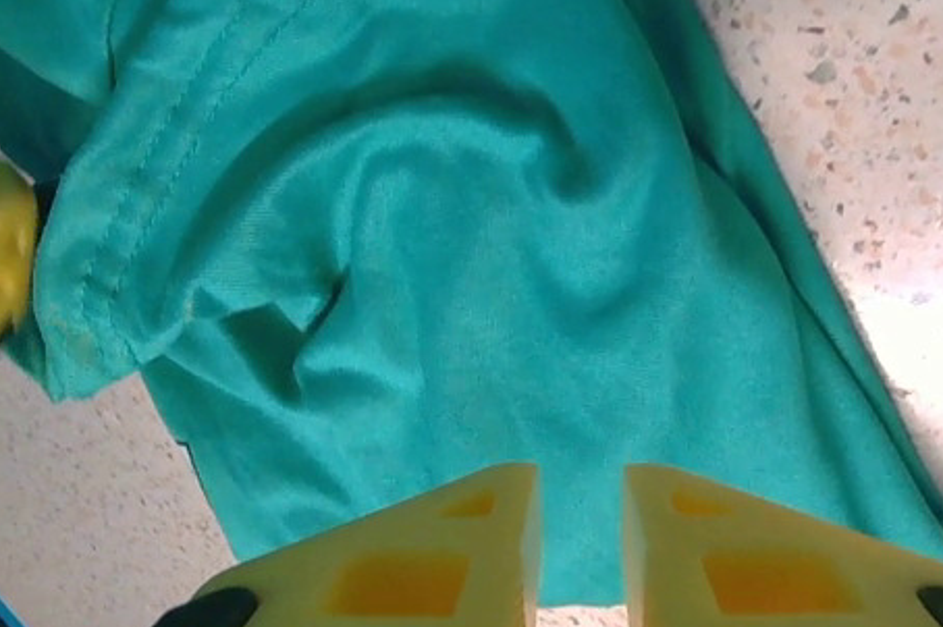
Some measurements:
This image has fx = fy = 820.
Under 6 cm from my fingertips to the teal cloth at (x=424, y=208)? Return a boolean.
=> False
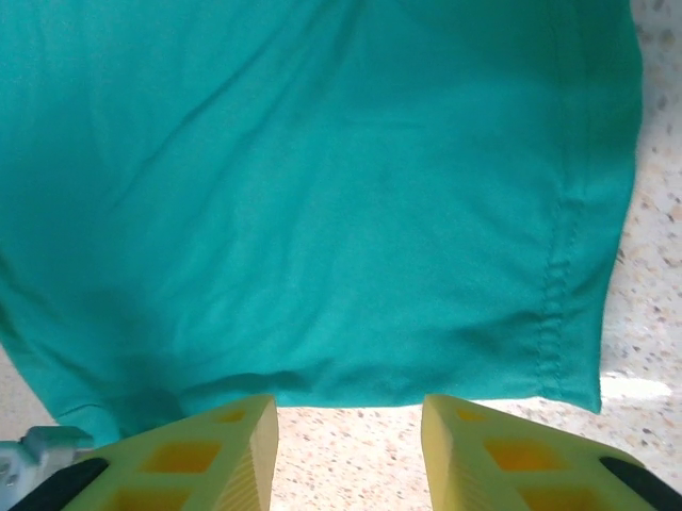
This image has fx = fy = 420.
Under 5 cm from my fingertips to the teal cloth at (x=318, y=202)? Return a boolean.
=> False
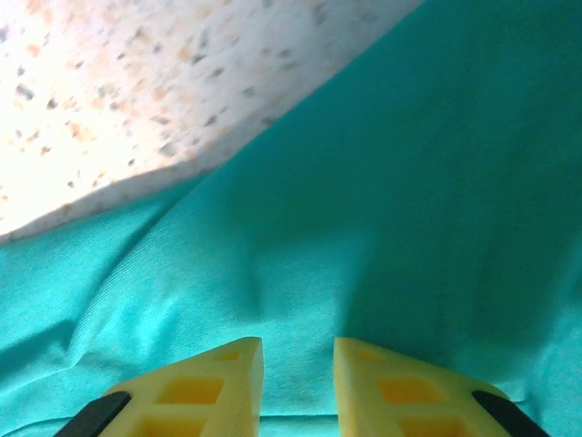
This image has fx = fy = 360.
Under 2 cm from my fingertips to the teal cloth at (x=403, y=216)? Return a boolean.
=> False
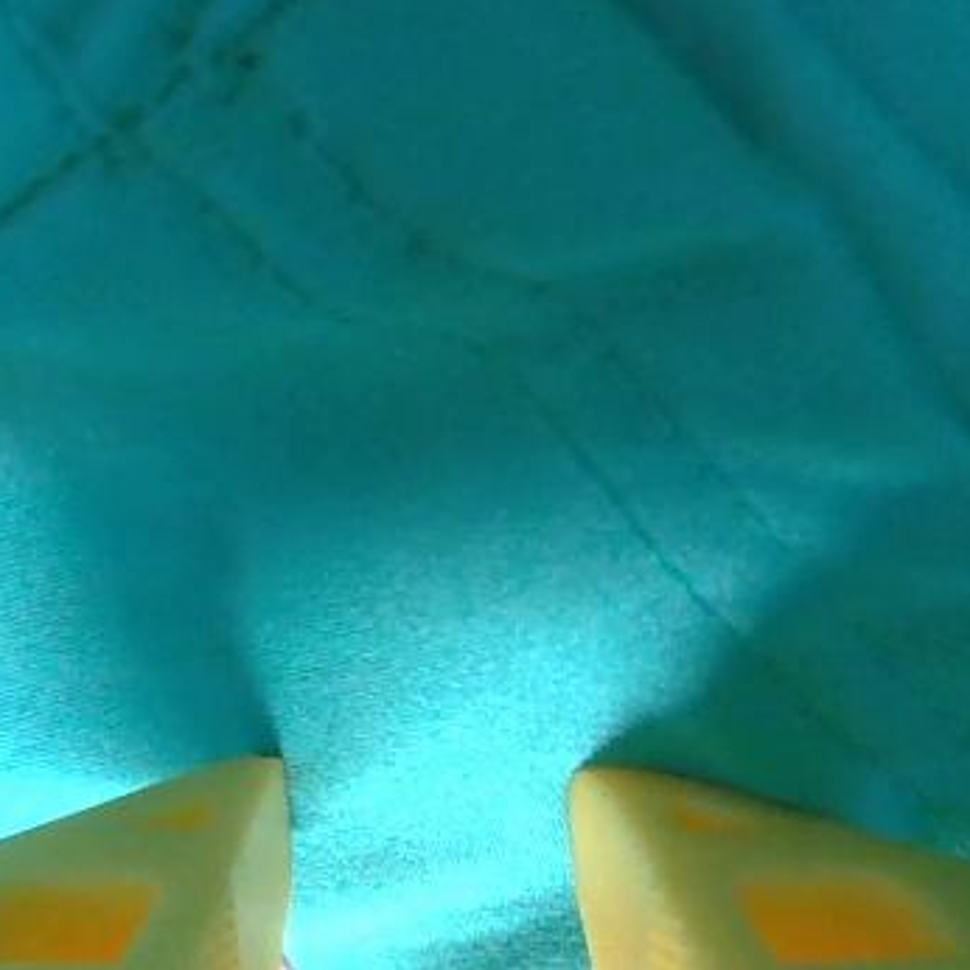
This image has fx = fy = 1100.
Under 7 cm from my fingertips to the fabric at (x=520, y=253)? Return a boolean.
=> True
